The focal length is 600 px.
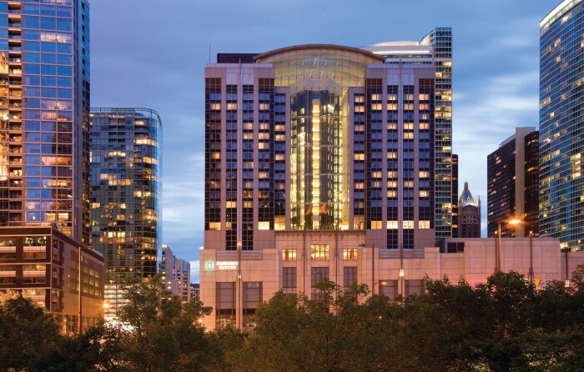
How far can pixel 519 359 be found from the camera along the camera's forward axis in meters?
35.8

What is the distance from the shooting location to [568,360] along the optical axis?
3306cm

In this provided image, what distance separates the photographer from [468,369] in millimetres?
39375

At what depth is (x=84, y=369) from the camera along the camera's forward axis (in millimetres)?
41625

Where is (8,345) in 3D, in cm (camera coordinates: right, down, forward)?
(-2126, 1199, 4497)

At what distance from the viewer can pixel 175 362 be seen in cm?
4094

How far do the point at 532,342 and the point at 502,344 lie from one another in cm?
230

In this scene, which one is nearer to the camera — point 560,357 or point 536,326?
point 560,357

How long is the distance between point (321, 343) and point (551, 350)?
1362 centimetres

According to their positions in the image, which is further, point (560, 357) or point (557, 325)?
point (557, 325)

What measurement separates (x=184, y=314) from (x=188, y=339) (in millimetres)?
4427

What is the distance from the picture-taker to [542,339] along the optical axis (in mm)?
34844

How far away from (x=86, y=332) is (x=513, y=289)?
30911 millimetres

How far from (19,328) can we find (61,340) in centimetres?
402

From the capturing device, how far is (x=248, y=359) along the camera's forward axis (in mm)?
46469

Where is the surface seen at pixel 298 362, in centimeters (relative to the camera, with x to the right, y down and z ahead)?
(40, 1119, 3800)

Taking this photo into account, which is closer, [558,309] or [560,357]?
[560,357]

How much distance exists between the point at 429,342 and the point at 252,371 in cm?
1432

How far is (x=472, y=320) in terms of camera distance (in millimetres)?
42062

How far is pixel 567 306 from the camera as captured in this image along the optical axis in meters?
41.8

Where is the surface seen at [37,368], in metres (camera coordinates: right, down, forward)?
(-17.52, 12.53, 41.19)
